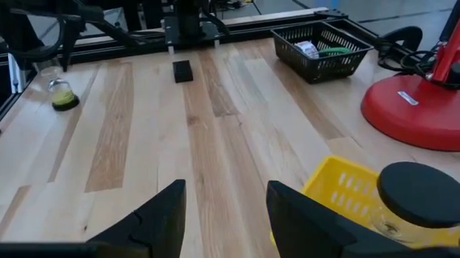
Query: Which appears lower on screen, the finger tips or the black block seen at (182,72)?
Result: The finger tips
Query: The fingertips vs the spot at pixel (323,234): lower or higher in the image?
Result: Higher
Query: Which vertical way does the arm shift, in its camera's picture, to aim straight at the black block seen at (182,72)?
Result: Up
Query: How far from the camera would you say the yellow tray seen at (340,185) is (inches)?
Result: 9.8 in
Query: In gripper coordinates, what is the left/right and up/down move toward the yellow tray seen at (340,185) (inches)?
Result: Right by 4.8 in, then down by 2.6 in
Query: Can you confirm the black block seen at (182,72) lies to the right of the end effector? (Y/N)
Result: N
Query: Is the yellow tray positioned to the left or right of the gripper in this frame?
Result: Right
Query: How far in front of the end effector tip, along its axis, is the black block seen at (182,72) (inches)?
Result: 16.5 in
